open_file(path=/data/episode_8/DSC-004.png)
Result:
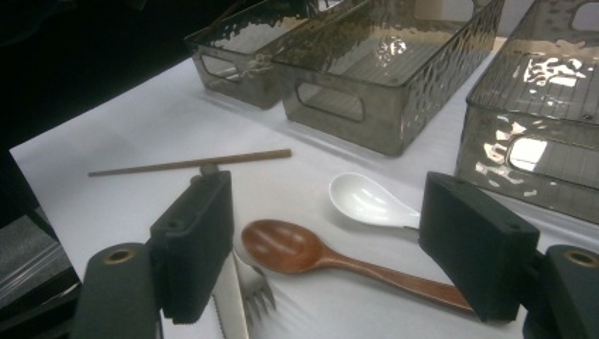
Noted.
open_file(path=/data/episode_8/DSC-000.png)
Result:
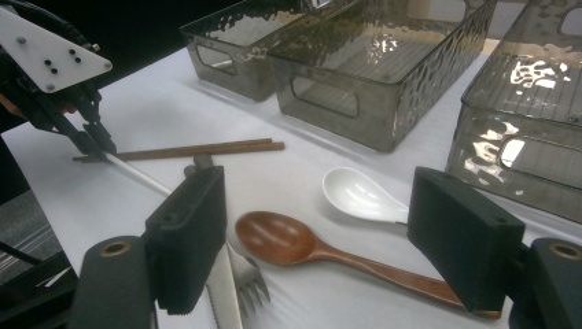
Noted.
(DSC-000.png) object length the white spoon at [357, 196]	7 cm
